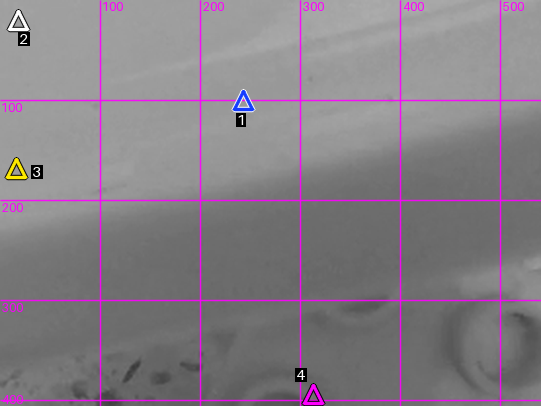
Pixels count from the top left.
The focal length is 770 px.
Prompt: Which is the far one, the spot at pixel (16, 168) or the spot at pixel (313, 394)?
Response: spot at pixel (16, 168)

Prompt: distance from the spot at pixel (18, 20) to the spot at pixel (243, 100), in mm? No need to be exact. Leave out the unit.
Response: 29

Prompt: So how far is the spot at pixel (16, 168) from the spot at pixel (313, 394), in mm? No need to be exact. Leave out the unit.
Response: 49

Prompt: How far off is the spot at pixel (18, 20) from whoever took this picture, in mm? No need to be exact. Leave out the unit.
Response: 94

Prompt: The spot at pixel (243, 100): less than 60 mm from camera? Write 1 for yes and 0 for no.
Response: 0

